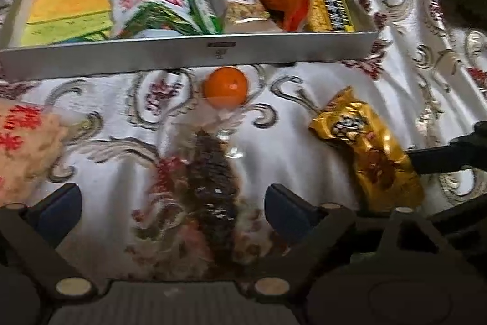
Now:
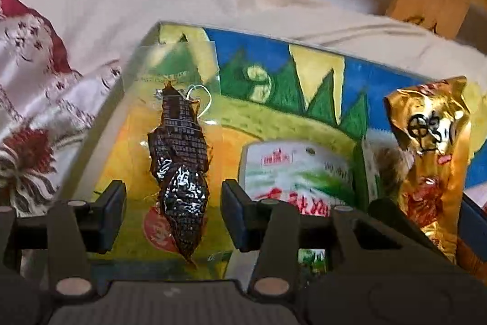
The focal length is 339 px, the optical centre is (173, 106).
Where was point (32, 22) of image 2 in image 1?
out of view
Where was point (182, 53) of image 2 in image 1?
out of view
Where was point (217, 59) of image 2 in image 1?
out of view
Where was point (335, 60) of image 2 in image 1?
out of view
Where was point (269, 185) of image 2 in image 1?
out of view
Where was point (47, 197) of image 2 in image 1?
out of view
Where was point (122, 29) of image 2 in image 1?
out of view
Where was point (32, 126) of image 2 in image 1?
out of view
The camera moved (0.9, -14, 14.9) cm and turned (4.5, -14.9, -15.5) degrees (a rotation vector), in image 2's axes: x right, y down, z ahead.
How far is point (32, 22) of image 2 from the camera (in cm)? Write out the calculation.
In image 1: out of view, so can't triangulate
Estimated depth ≈ 26.8 cm
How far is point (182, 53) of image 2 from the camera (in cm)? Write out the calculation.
In image 1: out of view, so can't triangulate
Estimated depth ≈ 29.5 cm
